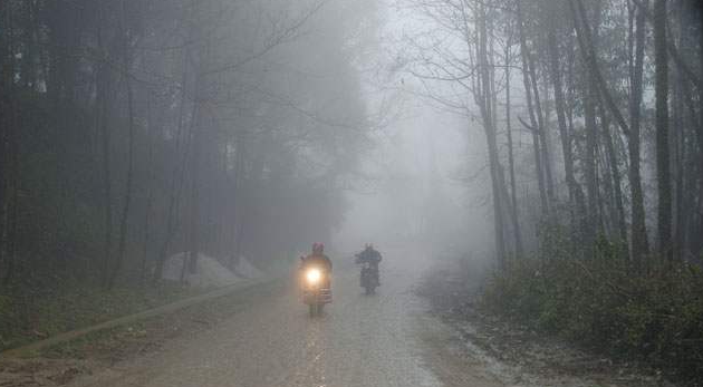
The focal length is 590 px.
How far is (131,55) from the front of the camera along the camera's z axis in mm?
18402

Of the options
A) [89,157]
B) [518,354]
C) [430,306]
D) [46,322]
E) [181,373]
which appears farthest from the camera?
[89,157]

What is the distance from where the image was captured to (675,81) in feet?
53.2

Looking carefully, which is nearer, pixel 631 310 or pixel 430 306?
pixel 631 310

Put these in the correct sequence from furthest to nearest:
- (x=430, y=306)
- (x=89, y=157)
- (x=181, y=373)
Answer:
1. (x=89, y=157)
2. (x=430, y=306)
3. (x=181, y=373)

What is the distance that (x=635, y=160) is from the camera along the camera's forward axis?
11.2 meters

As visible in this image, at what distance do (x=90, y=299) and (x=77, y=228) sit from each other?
3842 millimetres

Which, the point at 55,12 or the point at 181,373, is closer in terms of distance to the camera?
the point at 181,373

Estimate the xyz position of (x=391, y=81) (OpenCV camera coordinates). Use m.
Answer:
(1.41, -3.98, 21.03)

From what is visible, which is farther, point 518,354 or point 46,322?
point 46,322

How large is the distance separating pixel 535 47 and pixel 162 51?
12.1m

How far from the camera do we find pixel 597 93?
514 inches

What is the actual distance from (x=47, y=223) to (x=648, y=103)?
21.3 metres

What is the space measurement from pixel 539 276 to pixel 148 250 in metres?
15.0

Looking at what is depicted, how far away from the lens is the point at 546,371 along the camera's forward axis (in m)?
7.87

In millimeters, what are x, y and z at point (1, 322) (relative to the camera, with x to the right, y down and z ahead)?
(-6277, 2323, 10549)

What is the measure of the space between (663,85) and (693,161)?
245 inches

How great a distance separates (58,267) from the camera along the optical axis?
1515 cm

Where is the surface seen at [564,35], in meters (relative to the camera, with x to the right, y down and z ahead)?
(6.02, -4.49, 16.73)

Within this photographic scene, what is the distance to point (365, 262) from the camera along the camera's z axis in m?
19.6

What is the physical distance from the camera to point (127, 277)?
18.0 meters

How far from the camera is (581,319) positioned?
31.2 feet

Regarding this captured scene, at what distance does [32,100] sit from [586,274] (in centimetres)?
1643
